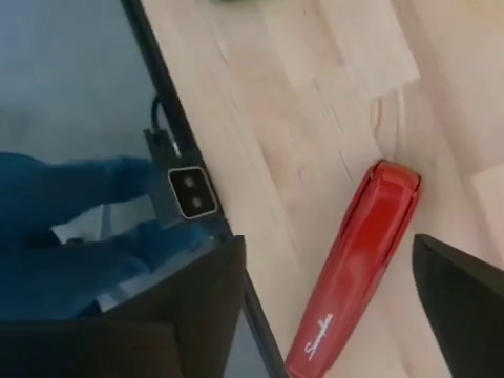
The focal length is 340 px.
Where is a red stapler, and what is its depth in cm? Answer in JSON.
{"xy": [380, 211], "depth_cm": 22.0}
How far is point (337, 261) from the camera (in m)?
0.23
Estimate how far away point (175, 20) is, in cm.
30.7
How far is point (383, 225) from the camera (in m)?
0.22
